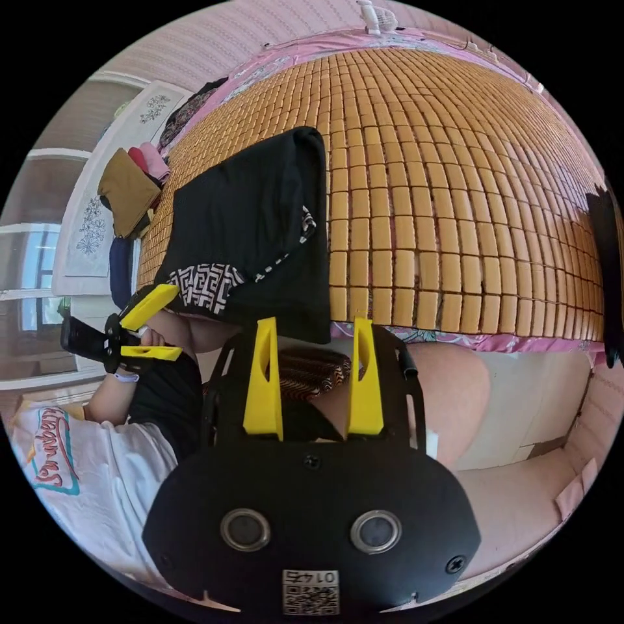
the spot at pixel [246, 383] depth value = 0.073 m
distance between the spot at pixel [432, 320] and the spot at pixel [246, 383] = 0.172 m
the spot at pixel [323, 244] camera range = 0.194 m
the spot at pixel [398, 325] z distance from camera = 0.175 m
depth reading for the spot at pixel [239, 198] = 0.249 m
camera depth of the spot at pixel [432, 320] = 0.158 m
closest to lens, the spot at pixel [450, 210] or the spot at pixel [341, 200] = the spot at pixel [450, 210]
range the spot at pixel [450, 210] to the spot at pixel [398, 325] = 0.139 m
